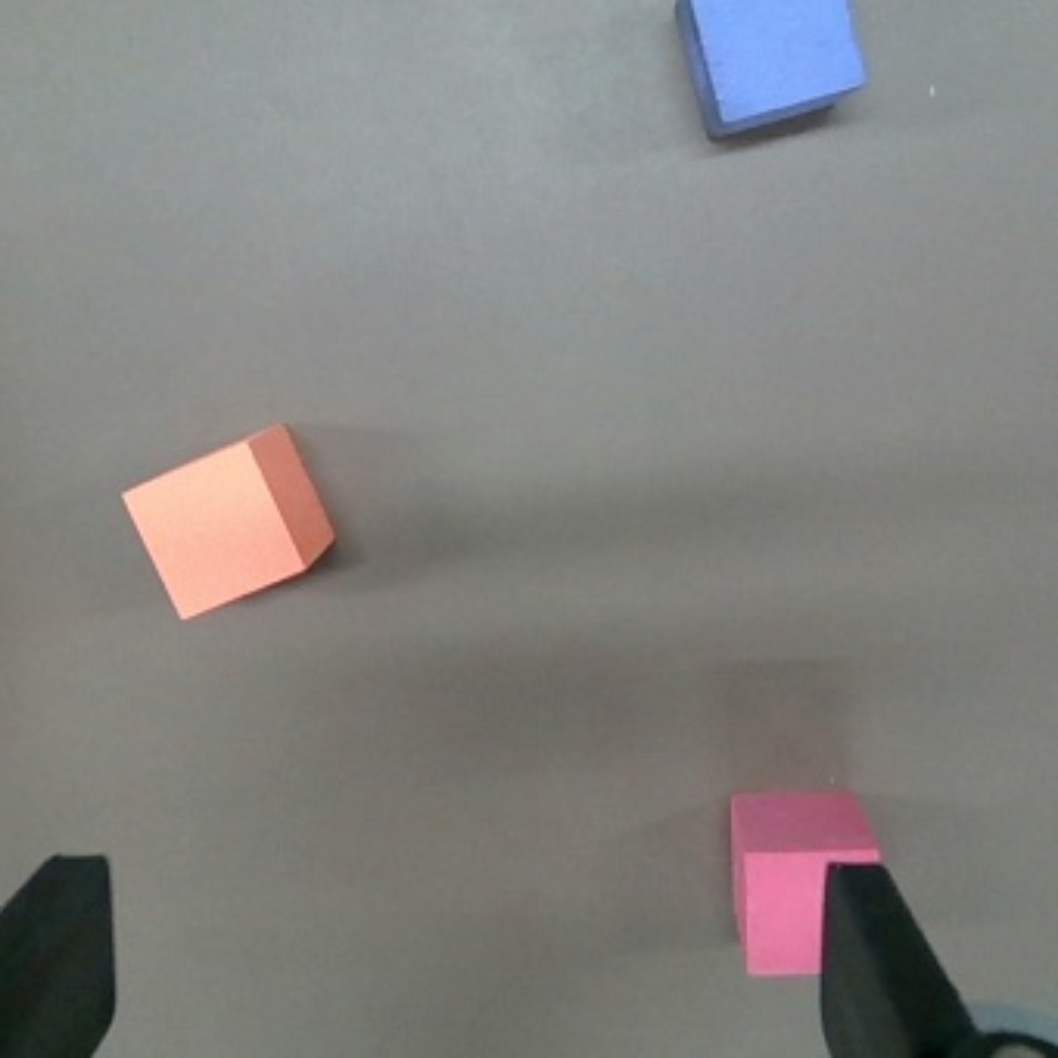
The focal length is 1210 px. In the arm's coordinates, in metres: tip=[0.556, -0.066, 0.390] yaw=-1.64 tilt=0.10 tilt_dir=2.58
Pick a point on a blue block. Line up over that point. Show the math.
Blue block: pixel (770, 32)
Where the gripper would land: (565, 416)
Offset right in the picture ≈ 0.084 m
Offset up in the picture ≈ 0.159 m
Picture right, in the arm's axes = (cos(yaw), sin(yaw)) = (cos(-1.64), sin(-1.64)) = (-0.069, -0.998)
Picture up, in the arm's axes = (-sin(yaw), cos(yaw)) = (0.998, -0.069)
Move = offset right × picture right + offset up × picture up = 0.084 × (-0.069, -0.998) + 0.159 × (0.998, -0.069) = (0.153, -0.095) m
New position = tip + move = (0.556, -0.066) + (0.153, -0.095) = (0.709, -0.161) m
Length of the move = √(0.153² + (-0.095)²) = 0.180 m
Lined up before the move (within 0.02 m)? 0.180 ≥ 0.02, so no
